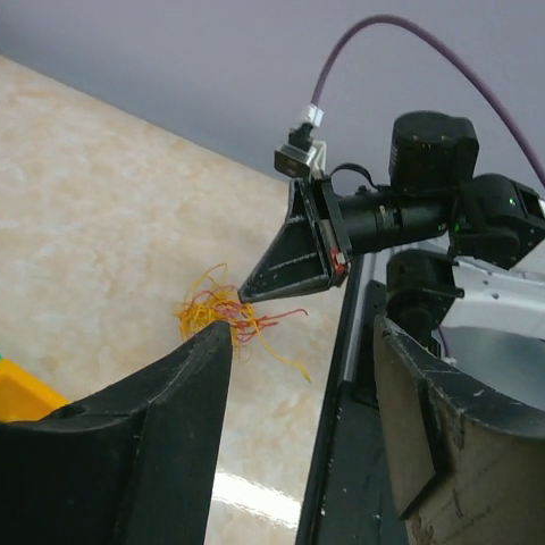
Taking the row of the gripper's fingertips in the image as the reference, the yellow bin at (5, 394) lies below it.
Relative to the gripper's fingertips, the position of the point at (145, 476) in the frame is lower.
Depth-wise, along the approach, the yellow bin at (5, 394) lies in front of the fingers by 6.3 centimeters.
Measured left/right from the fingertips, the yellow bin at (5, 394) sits 22.8 centimeters to the left.
